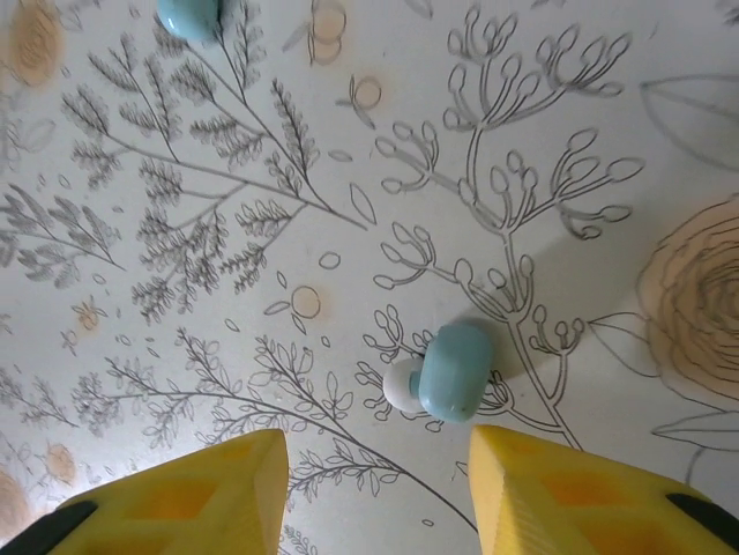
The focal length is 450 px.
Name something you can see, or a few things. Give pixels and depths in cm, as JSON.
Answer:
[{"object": "wireless bluetooth earbuds", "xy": [449, 370], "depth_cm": 9.5}]

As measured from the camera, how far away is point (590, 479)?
70 mm

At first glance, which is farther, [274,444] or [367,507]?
[367,507]

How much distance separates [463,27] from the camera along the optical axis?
95 mm

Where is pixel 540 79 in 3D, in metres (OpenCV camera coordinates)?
(0.034, -0.040, 0.090)

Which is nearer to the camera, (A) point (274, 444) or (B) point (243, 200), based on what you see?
(A) point (274, 444)

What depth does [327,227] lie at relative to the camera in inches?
4.55

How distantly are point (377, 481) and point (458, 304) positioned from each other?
0.054 metres

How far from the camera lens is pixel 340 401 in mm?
121

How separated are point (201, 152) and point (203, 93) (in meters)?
0.016

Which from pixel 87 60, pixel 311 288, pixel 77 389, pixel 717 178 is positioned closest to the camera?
pixel 717 178

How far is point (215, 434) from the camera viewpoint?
5.62 inches

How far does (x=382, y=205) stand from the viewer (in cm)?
10.8

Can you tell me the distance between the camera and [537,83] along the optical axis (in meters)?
0.090

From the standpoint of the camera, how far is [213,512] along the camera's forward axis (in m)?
0.061

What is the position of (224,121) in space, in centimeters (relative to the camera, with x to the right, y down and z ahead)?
(-4.1, -4.3, 12.5)

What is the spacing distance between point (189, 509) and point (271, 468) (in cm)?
1.5

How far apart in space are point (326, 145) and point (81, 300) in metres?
0.116
